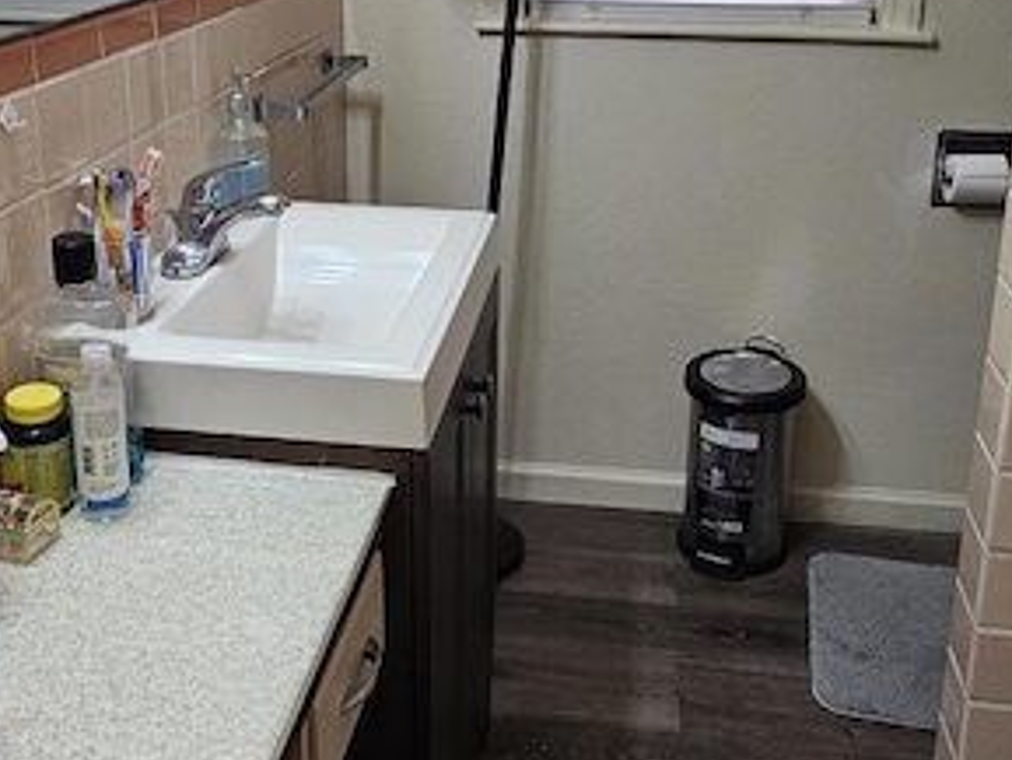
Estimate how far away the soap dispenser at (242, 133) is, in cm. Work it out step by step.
Opposite edges: (237, 76), (251, 204)
Real size ~ 20.0 cm
Size in the image = sqrt((251 - 237)**2 + (204 - 76)**2) = 129 px
Focal length ~ 1180 px
Depth = focal length * real size / size in the image = 1180 * 20.0 / 129 = 182.9 cm
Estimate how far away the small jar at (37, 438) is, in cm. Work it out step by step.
Opposite edges: (36, 379), (37, 500)
Real size ~ 11.4 cm
Size in the image = sqrt((37 - 36)**2 + (500 - 379)**2) = 121 px
Depth = focal length * real size / size in the image = 1180 * 11.4 / 121 = 111.2 cm
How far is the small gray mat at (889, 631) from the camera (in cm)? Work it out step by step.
Opposite edges: (880, 555), (880, 727)
Real size ~ 32.8 cm
Size in the image = 727 - 555 = 172 px
Depth = focal length * real size / size in the image = 1180 * 32.8 / 172 = 225.0 cm
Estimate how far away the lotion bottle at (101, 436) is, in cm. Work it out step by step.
Opposite edges: (94, 337), (105, 514)
Real size ~ 17.1 cm
Size in the image = sqrt((105 - 94)**2 + (514 - 337)**2) = 177 px
Depth = focal length * real size / size in the image = 1180 * 17.1 / 177 = 114.0 cm
